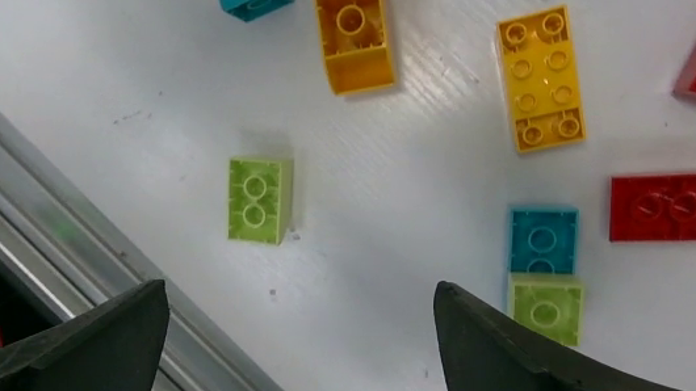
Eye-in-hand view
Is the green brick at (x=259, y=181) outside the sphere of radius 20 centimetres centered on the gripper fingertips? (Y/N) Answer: N.
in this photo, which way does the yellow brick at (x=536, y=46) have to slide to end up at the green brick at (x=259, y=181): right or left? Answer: Left.
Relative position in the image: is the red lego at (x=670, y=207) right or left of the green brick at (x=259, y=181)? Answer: Right.
